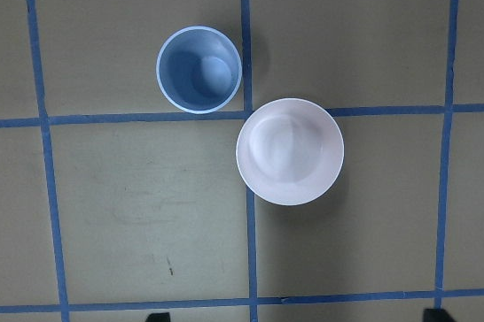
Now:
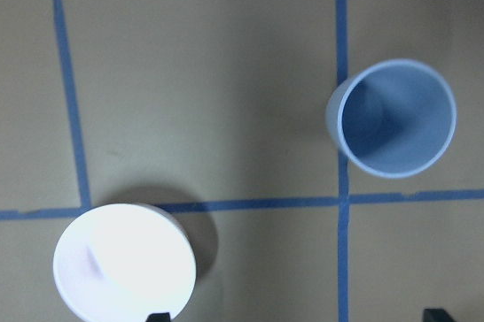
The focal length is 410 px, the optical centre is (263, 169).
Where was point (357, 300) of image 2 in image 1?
[455, 192]
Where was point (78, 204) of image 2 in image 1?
[241, 108]
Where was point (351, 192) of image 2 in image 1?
[454, 102]
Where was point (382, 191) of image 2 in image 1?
[478, 102]
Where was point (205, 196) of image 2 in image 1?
[341, 104]
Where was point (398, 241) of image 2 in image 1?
out of view
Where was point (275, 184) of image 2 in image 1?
[396, 95]
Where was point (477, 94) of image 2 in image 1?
out of view
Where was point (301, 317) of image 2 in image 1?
[410, 205]
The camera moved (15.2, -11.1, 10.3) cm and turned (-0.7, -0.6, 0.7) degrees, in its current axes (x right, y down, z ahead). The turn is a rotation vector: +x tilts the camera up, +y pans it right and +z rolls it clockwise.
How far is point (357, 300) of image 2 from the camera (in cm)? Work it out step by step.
In image 1: (455, 192)
Lens distortion: small
With the camera's turn undone = (455, 192) rotated by (0.7, 0.6, -0.7) degrees = (460, 185)
Disparity in y = 185 - 300 = -115 px
Pixels from centre = 185 - 169 = 16 px
Depth = (focal length × move down - pixels from centre × move ahead) / disparity = (410 × (-11.1) - 16 × 10.3) / (-115) = (-4551 - 164.8) / (-115) = -4715.8 / (-115) = 41.0 cm
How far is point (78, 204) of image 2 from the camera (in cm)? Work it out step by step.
In image 1: (241, 108)
Lens distortion: small
With the camera's turn undone = (241, 108) rotated by (0.7, 0.6, -0.7) degrees = (244, 103)
Disparity in x = 244 - 78 = 166 px
Pixels from centre = 244 - 263 = -19 px
Depth = (focal length × move right - pixels from centre × move ahead) / disparity = (410 × 15.2 - (-19) × 10.3) / 166 = (6232 - (-195.7)) / 166 = 6427.7 / 166 = 38.7 cm
